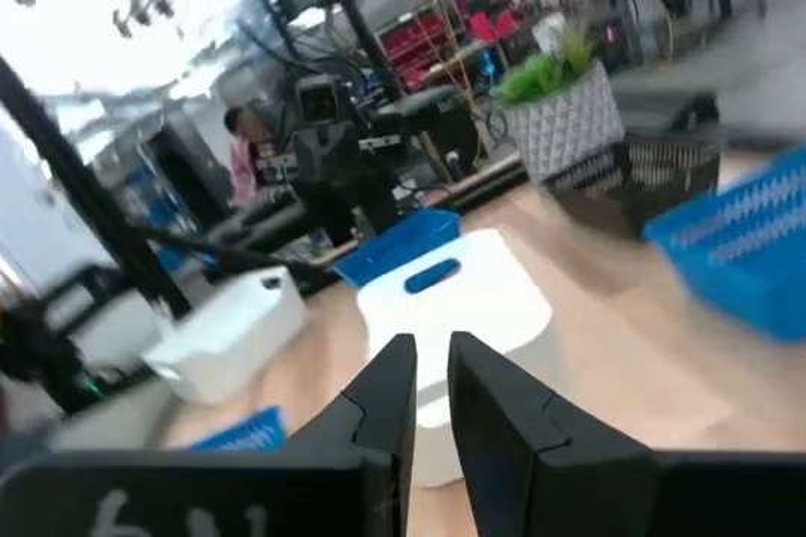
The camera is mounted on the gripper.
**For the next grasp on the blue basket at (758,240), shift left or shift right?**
right

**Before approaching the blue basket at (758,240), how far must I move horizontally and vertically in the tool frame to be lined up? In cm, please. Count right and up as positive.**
(27.0, -4.8)

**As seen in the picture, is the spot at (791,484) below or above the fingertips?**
below

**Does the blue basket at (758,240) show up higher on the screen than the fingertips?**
yes

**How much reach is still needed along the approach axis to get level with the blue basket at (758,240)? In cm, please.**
24.4

